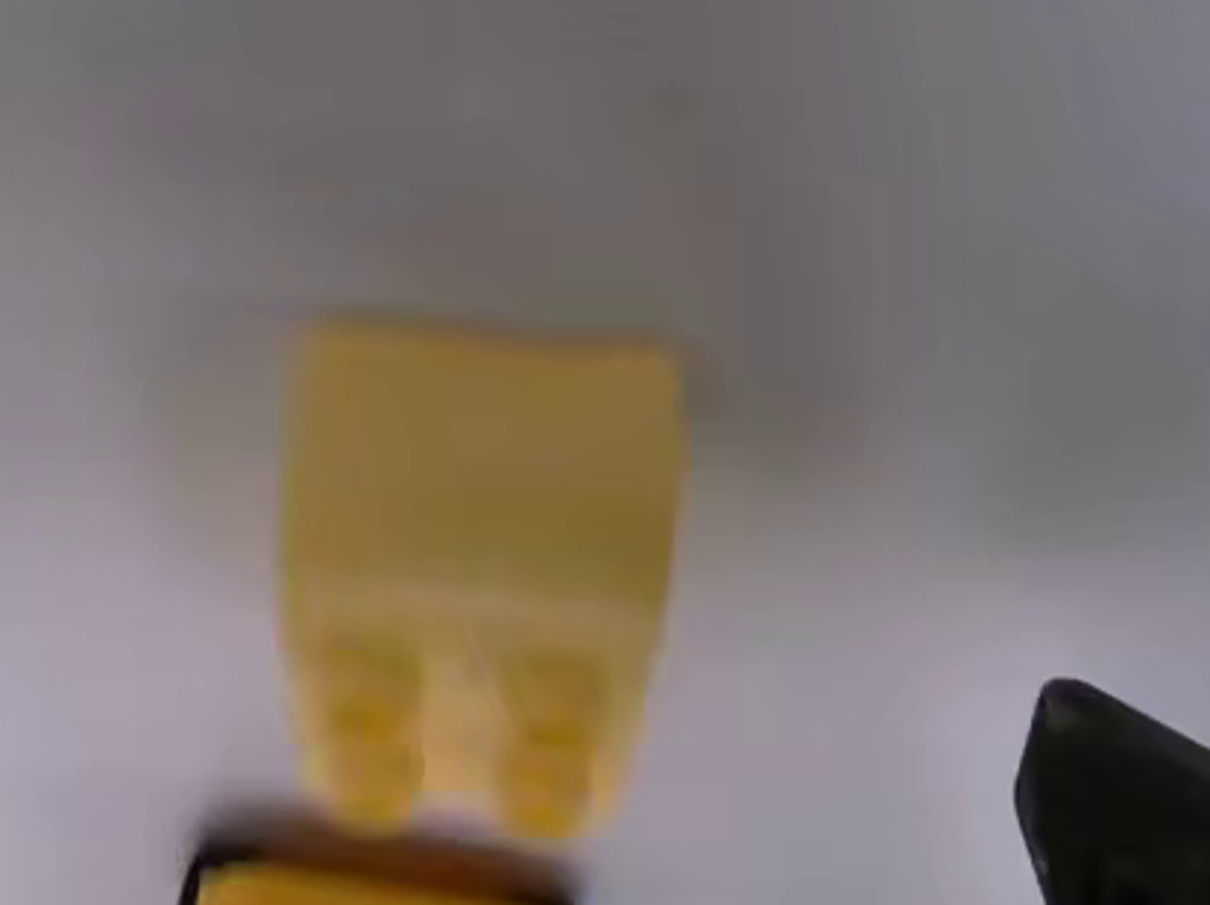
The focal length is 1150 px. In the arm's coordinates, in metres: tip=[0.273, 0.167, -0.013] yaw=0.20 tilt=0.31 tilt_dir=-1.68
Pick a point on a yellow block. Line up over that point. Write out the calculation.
Yellow block: pixel (484, 470)
Spot straight below the gripper: (476, 678)
Error right in the image ≈ 0.000 m
Error up in the image ≈ 0.019 m
Image right, in the arm's axes = (cos(yaw), sin(yaw)) = (cos(0.20), sin(0.20)) = (0.980, 0.199)
Image up, in the arm's axes = (-sin(yaw), cos(yaw)) = (-0.199, 0.980)
Move = error right × image right + error up × image up = 0.000 × (0.980, 0.199) + 0.019 × (-0.199, 0.980) = (-0.004, 0.019) m
Goal = tip + move = (0.273, 0.167) + (-0.004, 0.019) = (0.269, 0.186) m
Distance to move = √((-0.004)² + 0.019²) = 0.019 m
Lined up before moving (within 0.02 m)? 0.019 < 0.02, so yes
